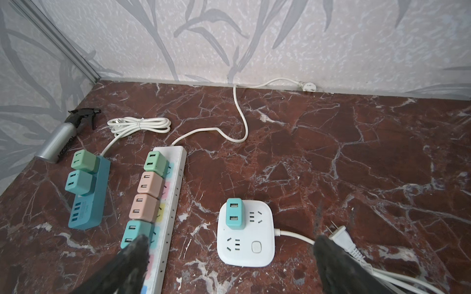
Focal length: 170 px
For a narrow frame that holds only half the photo, left or right, which half should go in so the loose two-prong plug is included?
[A] left
[B] right
B
Suppose something hits the long white power strip at (175, 183) on the side next to the loose two-prong plug. Does the long white power strip at (175, 183) move right or left in the image?
[A] right
[B] left
B
Making a collage where they overlap and the real depth order is kept, which of the teal USB adapter or the blue power strip at (99, 193) goes behind?
[A] the blue power strip
[B] the teal USB adapter
A
The blue power strip at (99, 193) is not as close as the white square socket block at (244, 256) to which side edge of the photo, left or right?
[A] left
[B] right
B
If the blue power strip at (99, 193) is handed over to where the long white power strip at (175, 183) sits, which way does it travel in the image, left or right?
[A] left
[B] right
B
